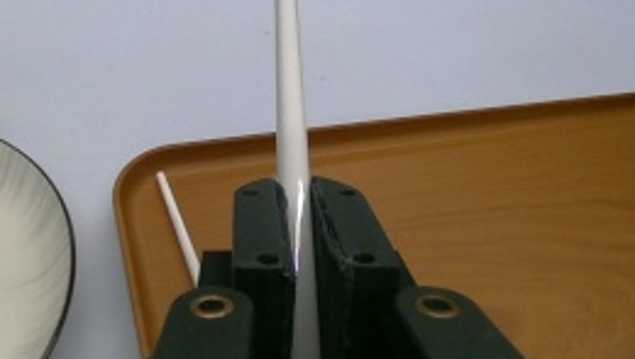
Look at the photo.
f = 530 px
[request] Of the white chopstick at (289, 145) and the point at (614, 94), which one is farther from the camera?
[reply] The point at (614, 94).
[request] Distance of the point at (340, 40) from the lens? Round it.
[reply] ~39 cm.
[request] The white chopstick at (289, 145) to the point at (614, 94), how far? Round it.
[reply] ~33 cm.
[request] Please report the distance between the lens and the point at (462, 111). Round it.
[reply] ~33 cm.
